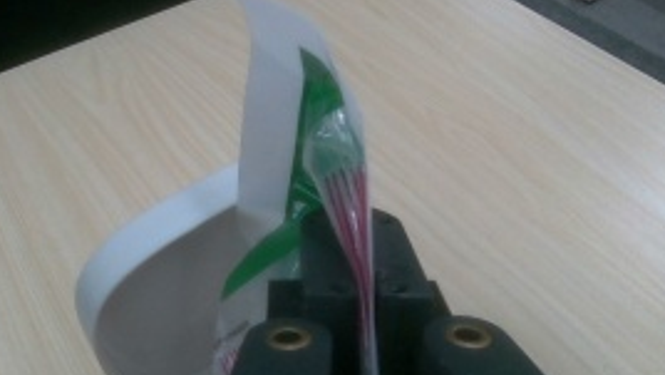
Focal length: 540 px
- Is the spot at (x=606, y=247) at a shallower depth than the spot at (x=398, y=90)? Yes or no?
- Yes
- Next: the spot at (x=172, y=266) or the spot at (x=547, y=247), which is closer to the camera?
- The spot at (x=172, y=266)
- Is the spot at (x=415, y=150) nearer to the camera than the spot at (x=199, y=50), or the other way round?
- The spot at (x=415, y=150)
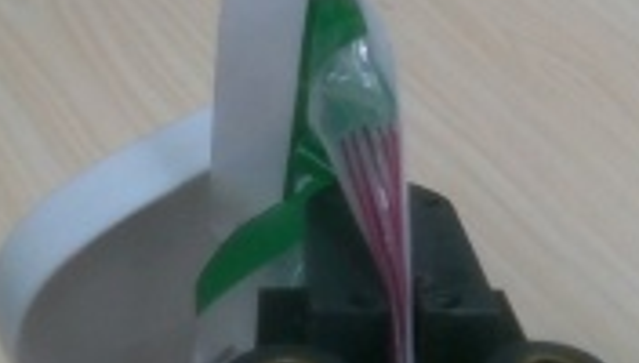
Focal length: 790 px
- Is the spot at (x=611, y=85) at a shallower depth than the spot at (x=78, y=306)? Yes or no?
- No
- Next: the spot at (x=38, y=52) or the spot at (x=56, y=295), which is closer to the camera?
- The spot at (x=56, y=295)
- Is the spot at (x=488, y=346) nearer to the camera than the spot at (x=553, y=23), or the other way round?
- The spot at (x=488, y=346)
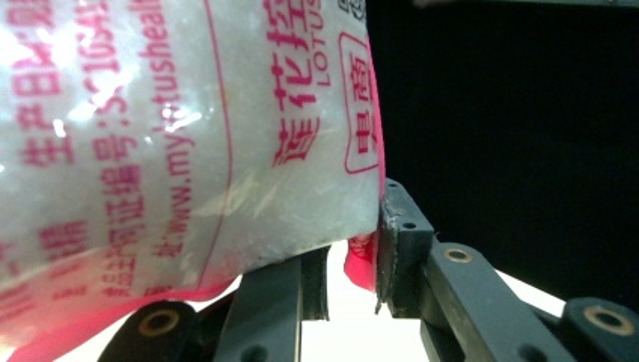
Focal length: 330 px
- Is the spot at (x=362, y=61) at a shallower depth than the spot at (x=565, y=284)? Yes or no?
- Yes
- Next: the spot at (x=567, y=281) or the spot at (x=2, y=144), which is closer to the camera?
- The spot at (x=2, y=144)
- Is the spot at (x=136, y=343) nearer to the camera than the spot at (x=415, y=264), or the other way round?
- The spot at (x=136, y=343)
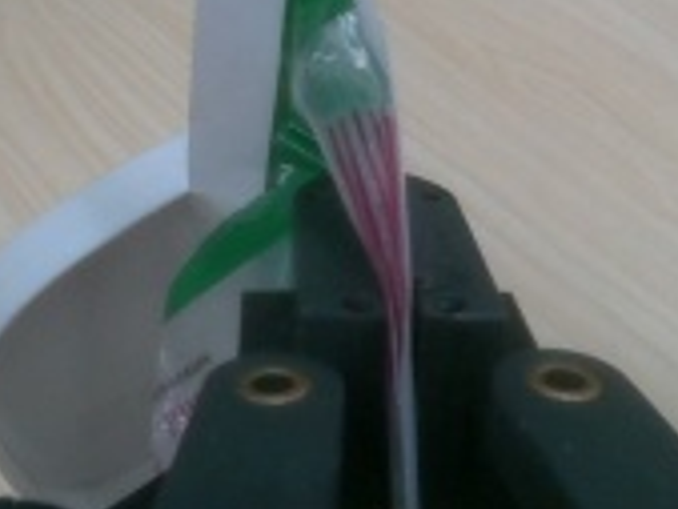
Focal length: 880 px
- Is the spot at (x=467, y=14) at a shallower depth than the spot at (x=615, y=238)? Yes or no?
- No
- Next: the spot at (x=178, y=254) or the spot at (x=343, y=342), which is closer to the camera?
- The spot at (x=343, y=342)
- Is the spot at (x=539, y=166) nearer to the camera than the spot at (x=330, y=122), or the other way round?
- The spot at (x=330, y=122)
